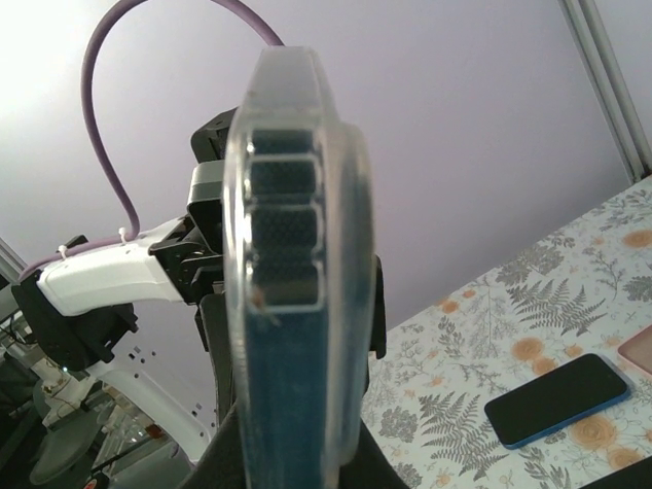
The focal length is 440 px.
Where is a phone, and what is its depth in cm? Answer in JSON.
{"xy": [583, 386], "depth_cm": 49.8}
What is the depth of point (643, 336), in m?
0.508
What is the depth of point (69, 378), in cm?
143.3
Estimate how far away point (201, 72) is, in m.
0.696
